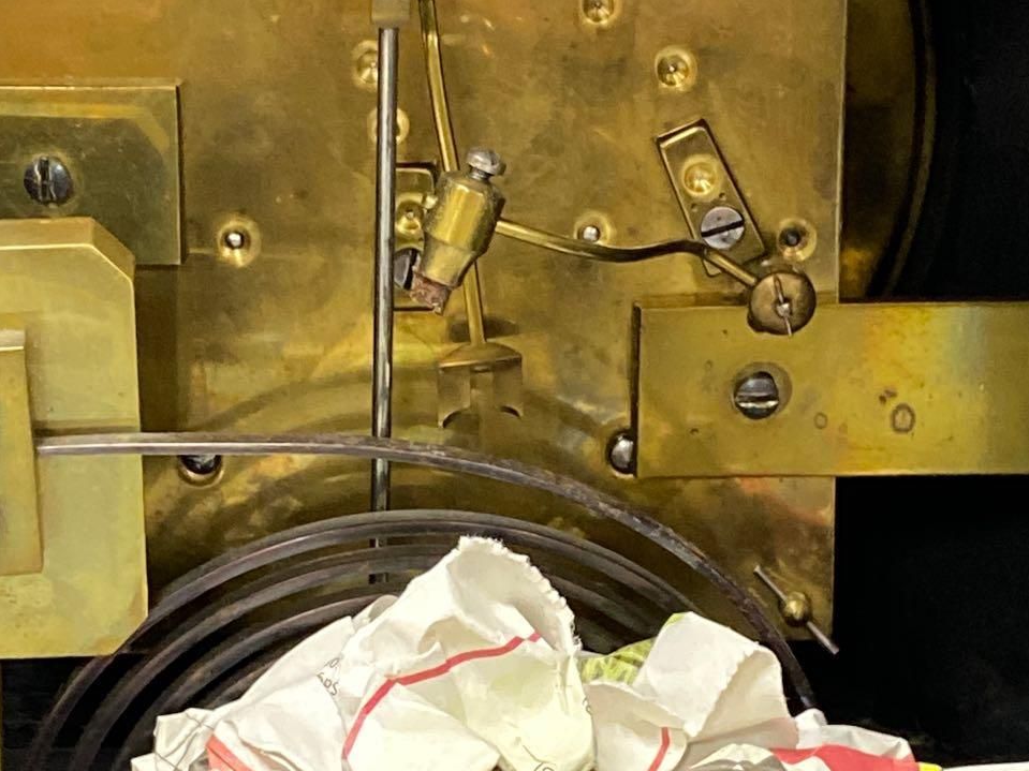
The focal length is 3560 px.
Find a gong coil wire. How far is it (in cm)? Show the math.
Location: (268, 623)
Edge pixels: (24, 758), (680, 539)
Span in the image = √((680 − 24)² + (758 − 539)²) = 692 px
True span ≈ 8.7 cm
Distance = focal length × true span / span in the image = 3560 × 8.7 / 692 = 44.8 cm
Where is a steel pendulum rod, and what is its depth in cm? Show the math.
Location: (382, 263)
Edge pixels: (378, 507), (391, 23)
Span in the image = √((391 − 378)² + (507 − 23)²) = 484 px
True span ≈ 6.0 cm
Distance = focal length × true span / span in the image = 3560 × 6.0 / 484 = 44.1 cm
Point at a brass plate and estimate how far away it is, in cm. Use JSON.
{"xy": [506, 100], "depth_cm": 45.8}
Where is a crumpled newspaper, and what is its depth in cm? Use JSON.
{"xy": [569, 769], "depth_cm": 39.3}
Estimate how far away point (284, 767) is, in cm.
40.1
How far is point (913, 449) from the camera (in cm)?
45.1
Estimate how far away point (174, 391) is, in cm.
46.5
